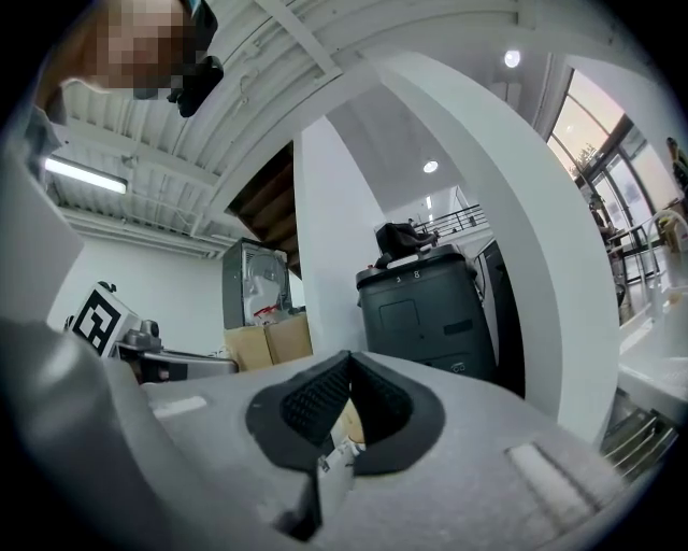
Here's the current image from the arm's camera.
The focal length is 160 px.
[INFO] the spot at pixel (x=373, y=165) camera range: 499.8 centimetres
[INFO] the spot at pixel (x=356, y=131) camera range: 388.5 centimetres
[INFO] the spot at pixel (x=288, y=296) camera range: 166.6 centimetres
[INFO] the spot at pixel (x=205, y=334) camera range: 213.3 centimetres
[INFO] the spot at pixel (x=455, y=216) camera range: 527.7 centimetres
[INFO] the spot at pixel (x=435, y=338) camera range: 56.5 centimetres
